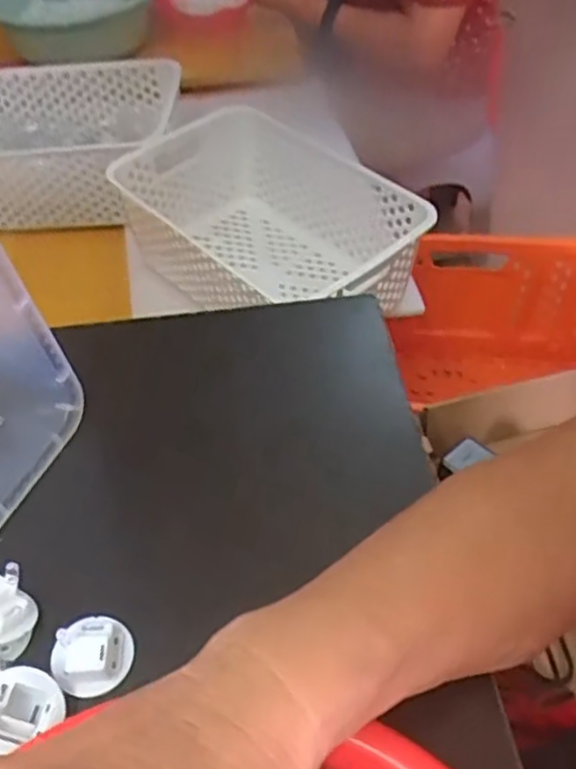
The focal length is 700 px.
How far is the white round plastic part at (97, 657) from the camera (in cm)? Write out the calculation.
Endpoints: (50, 657), (134, 657)
Physical size ~ 3.4 cm
Size in the image = 134 - 50 = 84 px
Depth = focal length * physical size / size in the image = 700 * 3.4 / 84 = 28.3 cm
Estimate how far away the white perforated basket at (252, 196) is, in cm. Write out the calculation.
Endpoints: (117, 160), (394, 306)
Physical size ~ 33.5 cm
Size in the image = sqrt((394 - 117)**2 + (306 - 160)**2) = 313 px
Depth = focal length * physical size / size in the image = 700 * 33.5 / 313 = 74.9 cm
